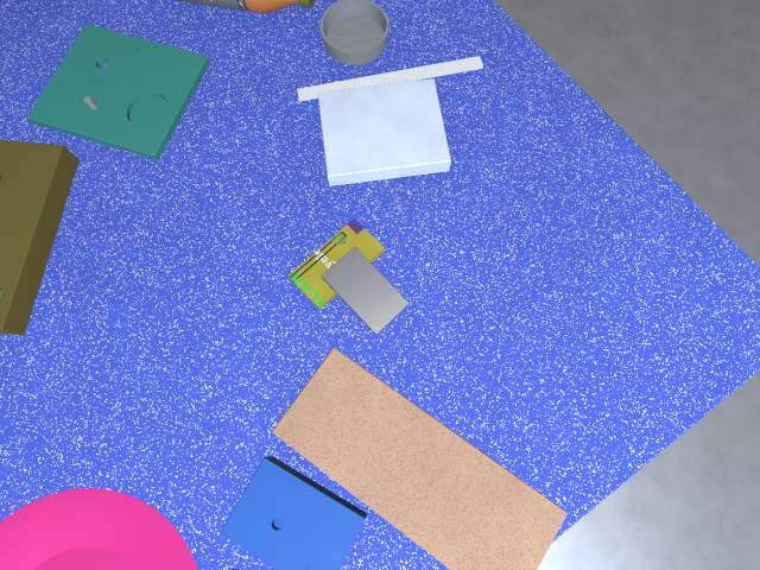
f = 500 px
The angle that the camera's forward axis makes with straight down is 18 degrees.
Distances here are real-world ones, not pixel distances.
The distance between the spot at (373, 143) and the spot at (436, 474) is 13 inches.
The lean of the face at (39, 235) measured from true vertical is 1 degree.
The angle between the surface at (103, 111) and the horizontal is 0 degrees.
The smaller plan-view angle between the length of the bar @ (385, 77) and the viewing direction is 80 degrees.
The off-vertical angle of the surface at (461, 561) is 90 degrees.
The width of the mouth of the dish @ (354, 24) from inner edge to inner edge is 3 inches.
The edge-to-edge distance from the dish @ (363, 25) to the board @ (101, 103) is 5 inches.
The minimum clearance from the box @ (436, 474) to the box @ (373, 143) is 7 inches.
